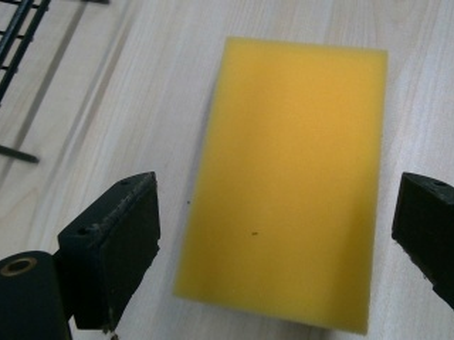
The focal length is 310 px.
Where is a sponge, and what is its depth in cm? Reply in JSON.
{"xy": [277, 252], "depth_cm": 11.1}
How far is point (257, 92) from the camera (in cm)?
12.6
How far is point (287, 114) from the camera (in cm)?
12.3
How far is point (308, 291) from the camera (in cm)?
10.7
